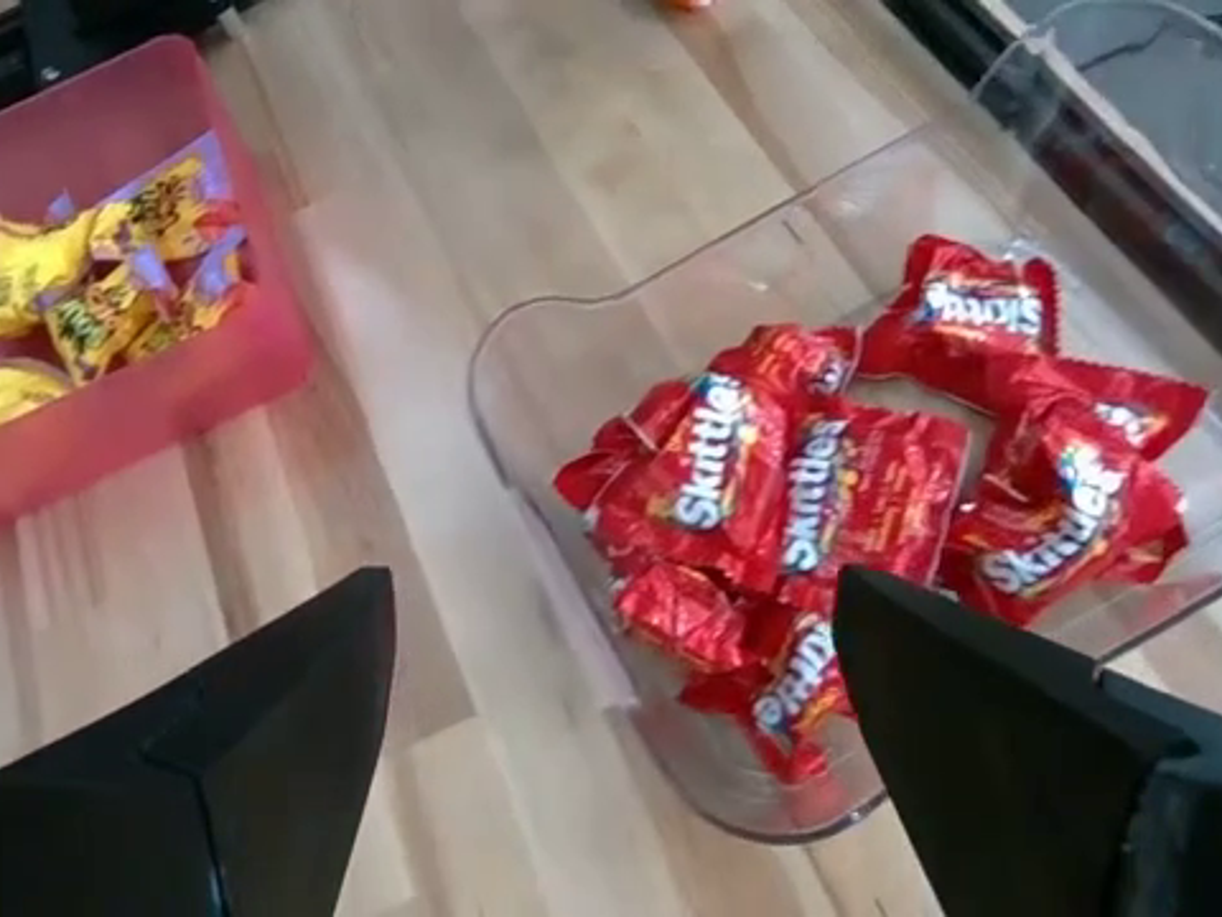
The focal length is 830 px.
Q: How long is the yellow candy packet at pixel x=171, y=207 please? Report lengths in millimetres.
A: 73 mm.
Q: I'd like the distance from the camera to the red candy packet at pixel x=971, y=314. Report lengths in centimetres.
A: 31.6 cm.
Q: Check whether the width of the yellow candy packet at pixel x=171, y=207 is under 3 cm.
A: Nope.
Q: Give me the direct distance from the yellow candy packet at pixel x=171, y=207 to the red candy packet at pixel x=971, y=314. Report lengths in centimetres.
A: 37.9 cm.
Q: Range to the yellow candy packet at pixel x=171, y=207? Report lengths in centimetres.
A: 42.3 cm.
